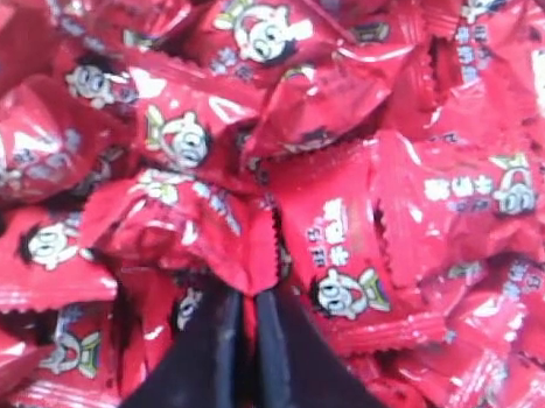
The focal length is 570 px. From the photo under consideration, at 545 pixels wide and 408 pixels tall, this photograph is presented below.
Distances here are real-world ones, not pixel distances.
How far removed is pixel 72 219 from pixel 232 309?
0.142 ft

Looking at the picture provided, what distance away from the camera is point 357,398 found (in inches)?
3.01

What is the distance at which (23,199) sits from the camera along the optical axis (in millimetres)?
121

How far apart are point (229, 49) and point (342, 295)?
0.186 ft

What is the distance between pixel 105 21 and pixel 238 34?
0.083 feet

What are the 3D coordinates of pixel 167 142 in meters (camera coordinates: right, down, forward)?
(-0.021, -0.012, 0.112)

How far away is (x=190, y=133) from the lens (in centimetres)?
11.0

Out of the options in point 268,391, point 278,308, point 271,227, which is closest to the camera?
point 268,391

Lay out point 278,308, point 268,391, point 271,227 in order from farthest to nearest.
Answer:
1. point 271,227
2. point 278,308
3. point 268,391

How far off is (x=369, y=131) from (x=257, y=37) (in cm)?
3.3

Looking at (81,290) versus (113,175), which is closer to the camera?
(81,290)

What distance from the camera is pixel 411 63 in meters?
0.138

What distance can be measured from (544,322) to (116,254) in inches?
3.95

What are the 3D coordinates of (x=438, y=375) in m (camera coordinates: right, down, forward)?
(0.038, 0.040, 0.138)

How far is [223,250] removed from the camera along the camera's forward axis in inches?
4.40

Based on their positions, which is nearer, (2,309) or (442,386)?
(2,309)

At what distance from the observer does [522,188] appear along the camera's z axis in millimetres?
125

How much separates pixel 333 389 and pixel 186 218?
4.4 centimetres

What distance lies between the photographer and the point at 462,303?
14.0 centimetres

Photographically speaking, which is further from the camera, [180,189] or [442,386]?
[442,386]

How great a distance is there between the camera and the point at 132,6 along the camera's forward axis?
107 mm

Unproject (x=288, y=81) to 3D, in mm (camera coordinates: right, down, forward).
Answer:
(3, -24, 112)

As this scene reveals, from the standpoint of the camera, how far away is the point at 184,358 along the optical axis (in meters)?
0.086
